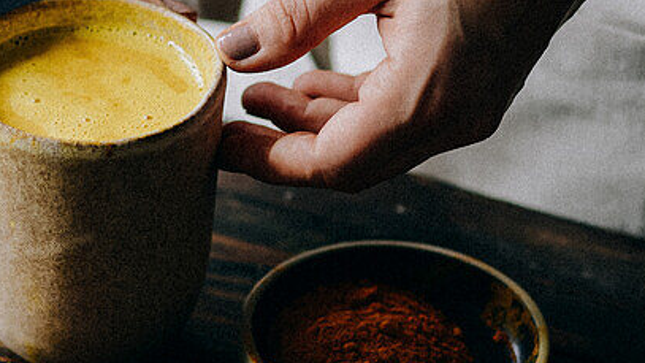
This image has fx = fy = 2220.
Q: camera to the bowl of ground cinnamon located at (393, 351) distance pls
Use a full sentence.
A: Looking through the camera, the bowl of ground cinnamon located at (393, 351) is about 681 mm away.
